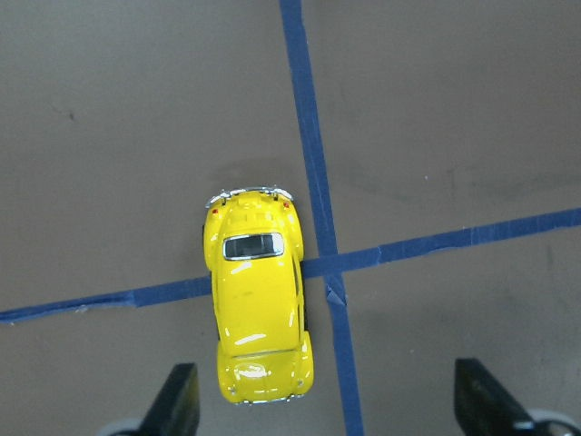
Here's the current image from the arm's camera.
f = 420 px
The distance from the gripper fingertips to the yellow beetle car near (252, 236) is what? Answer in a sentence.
The gap is 6.3 centimeters.
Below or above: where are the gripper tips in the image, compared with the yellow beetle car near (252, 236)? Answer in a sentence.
The gripper tips appear below the yellow beetle car near (252, 236) in the image.
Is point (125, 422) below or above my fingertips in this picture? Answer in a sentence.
In the picture, point (125, 422) is below the fingertips.
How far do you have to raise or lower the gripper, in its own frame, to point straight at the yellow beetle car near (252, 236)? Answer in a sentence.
You'd move 4.6 centimeters up.
